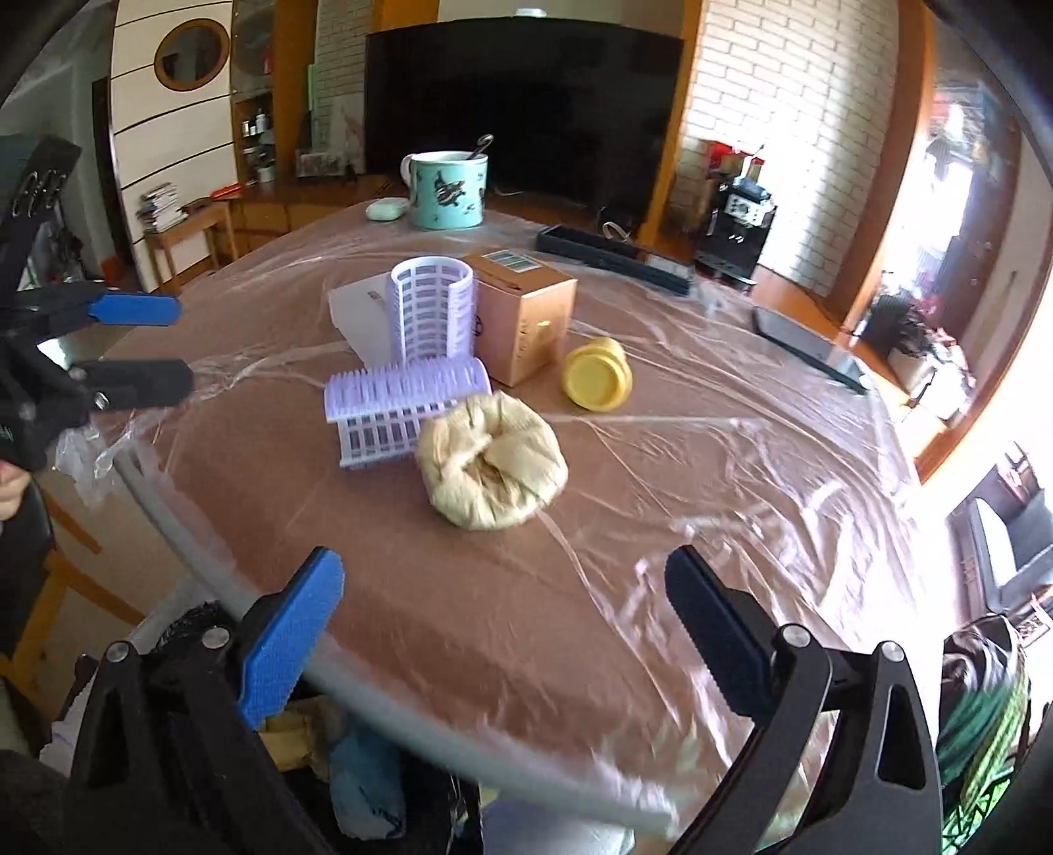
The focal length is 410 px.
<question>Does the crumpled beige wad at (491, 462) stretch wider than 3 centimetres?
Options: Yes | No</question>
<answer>Yes</answer>
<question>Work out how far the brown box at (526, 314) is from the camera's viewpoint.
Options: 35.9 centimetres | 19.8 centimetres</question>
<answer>19.8 centimetres</answer>
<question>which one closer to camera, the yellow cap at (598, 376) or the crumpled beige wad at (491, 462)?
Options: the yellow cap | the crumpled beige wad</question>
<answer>the crumpled beige wad</answer>
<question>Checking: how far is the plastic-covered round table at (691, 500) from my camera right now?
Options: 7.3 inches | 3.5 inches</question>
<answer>7.3 inches</answer>
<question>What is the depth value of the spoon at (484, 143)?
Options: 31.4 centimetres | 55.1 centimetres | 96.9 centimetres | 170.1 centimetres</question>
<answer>31.4 centimetres</answer>
